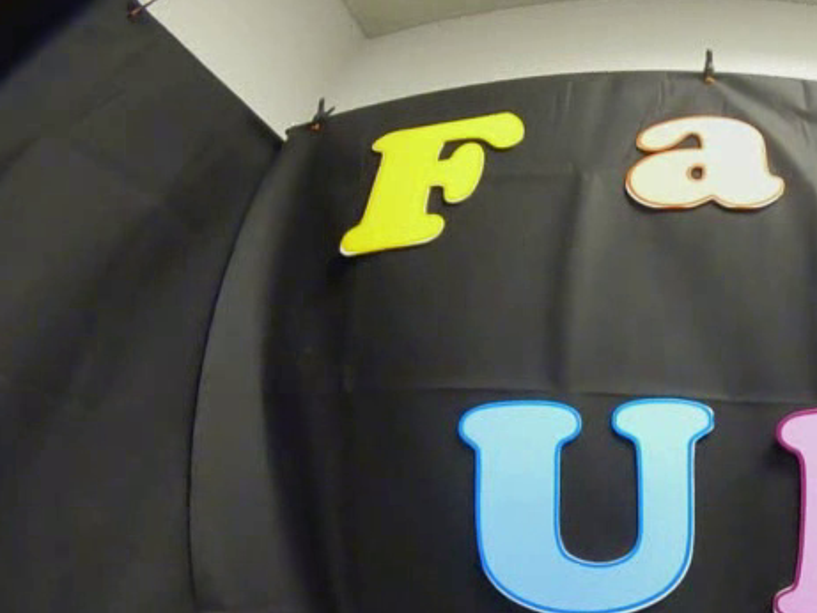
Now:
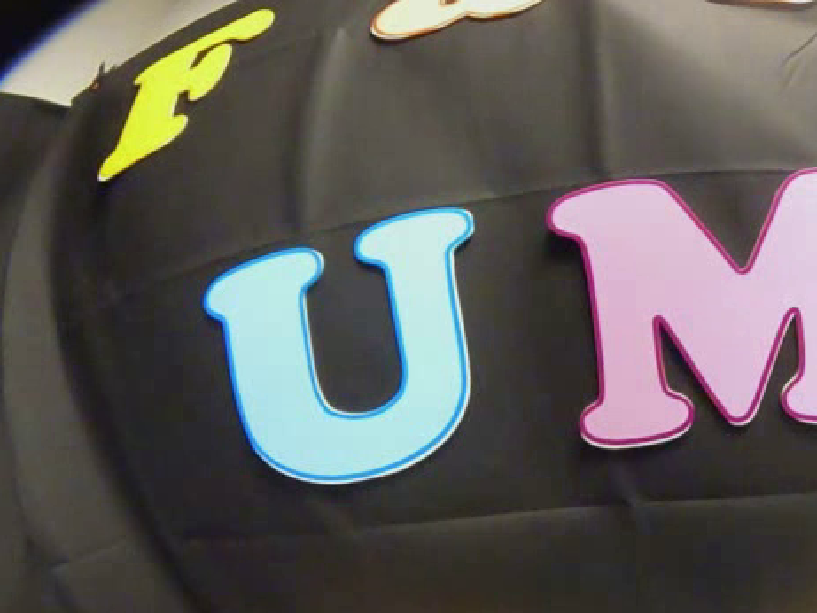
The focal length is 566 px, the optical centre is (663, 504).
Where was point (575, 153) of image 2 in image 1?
[801, 372]
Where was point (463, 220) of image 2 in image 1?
[706, 416]
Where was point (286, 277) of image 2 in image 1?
[545, 428]
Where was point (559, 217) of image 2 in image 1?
[786, 432]
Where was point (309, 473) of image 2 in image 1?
[534, 603]
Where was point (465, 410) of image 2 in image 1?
[683, 576]
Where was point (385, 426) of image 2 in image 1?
[613, 577]
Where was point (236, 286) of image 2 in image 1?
[494, 421]
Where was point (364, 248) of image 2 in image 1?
[620, 422]
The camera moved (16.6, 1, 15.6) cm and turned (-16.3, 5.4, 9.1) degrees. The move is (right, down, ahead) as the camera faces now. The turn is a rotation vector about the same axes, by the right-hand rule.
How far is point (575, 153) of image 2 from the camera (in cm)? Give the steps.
Same point in image 1: (801, 372)
Lens distortion: too large to triangulate
Depth ≈ 48.8 cm
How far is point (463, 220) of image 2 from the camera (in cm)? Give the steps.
Same point in image 1: (706, 416)
Lens distortion: too large to triangulate
Depth ≈ 49.7 cm
